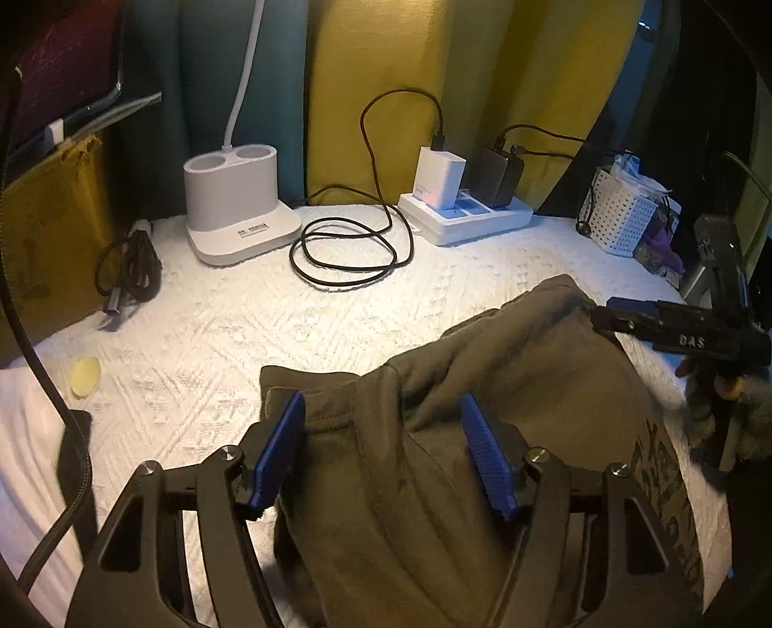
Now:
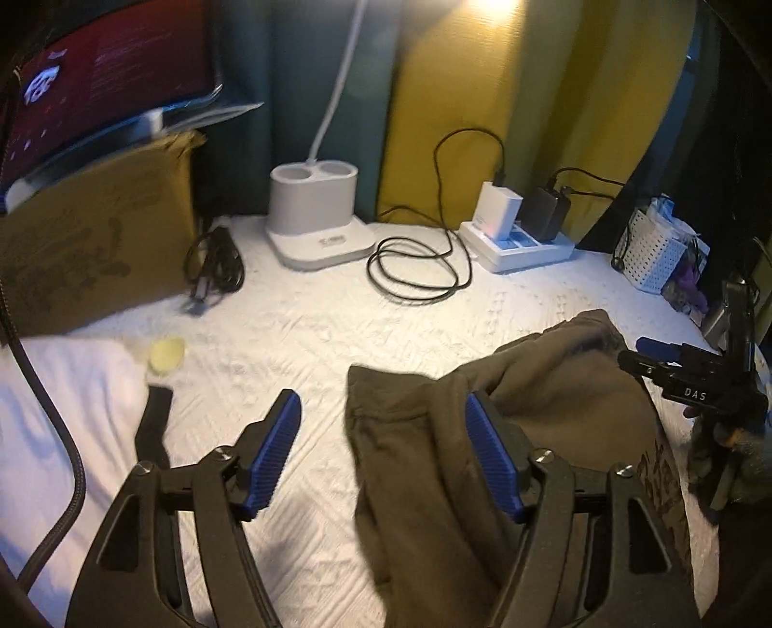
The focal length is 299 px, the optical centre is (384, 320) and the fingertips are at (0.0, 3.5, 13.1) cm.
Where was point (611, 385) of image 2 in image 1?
[587, 360]
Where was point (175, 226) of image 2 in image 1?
[83, 236]
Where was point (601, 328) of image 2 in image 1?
[570, 294]
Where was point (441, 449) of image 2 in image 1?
[368, 460]
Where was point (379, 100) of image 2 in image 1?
[295, 72]
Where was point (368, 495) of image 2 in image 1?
[287, 524]
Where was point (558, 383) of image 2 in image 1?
[524, 365]
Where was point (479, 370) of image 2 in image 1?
[417, 360]
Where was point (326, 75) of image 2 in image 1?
[235, 54]
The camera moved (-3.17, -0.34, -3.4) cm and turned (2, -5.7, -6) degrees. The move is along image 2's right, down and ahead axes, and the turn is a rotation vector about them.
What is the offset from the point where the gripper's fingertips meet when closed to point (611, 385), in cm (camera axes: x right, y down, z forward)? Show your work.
Same point in image 1: (587, 360)
Lens distortion: too large to triangulate
Depth by eye ≈ 18.5 cm
Right of the camera ≈ 18.3 cm
Down from the camera ≈ 5.2 cm
Offset = (right, down, depth) - fingertips = (18.3, 5.2, 18.5) - (0.0, 3.5, 13.1) = (18.3, 1.7, 5.4) cm
Is that point where the fingertips would close? no
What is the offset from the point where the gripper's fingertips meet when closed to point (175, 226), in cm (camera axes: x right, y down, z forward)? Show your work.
Same point in image 1: (83, 236)
Lens distortion: too large to triangulate
Depth by eye ≈ 17.1 cm
Right of the camera ≈ -15.3 cm
Down from the camera ≈ -6.9 cm
Offset = (right, down, depth) - fingertips = (-15.3, -6.9, 17.1) - (0.0, 3.5, 13.1) = (-15.3, -10.4, 4.0) cm
Is that point where the fingertips would close? no
